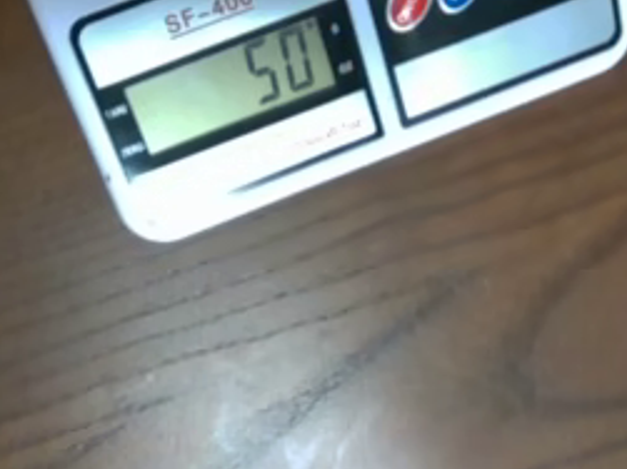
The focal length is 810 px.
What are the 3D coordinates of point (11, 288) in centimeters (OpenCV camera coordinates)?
(-8.5, 1.5, 22.1)

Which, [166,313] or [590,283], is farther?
[590,283]

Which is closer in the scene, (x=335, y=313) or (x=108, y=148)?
(x=108, y=148)

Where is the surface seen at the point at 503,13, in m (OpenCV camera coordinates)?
(0.050, -0.058, 0.219)

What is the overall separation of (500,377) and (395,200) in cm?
6.9

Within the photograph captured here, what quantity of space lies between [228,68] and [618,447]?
0.603 feet

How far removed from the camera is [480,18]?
0.218 metres

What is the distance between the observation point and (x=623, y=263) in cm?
26.5

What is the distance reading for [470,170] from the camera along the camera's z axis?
0.807 ft

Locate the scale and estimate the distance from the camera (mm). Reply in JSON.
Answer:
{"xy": [498, 41], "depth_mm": 221}

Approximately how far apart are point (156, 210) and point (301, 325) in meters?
0.061

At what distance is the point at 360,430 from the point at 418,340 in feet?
0.110

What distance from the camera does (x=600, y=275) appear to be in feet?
0.866

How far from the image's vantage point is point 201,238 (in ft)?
0.758

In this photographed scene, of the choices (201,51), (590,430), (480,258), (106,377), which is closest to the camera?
(201,51)

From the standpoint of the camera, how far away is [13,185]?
216 mm

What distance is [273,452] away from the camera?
0.821 ft

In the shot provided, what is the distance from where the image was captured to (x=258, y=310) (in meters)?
0.240
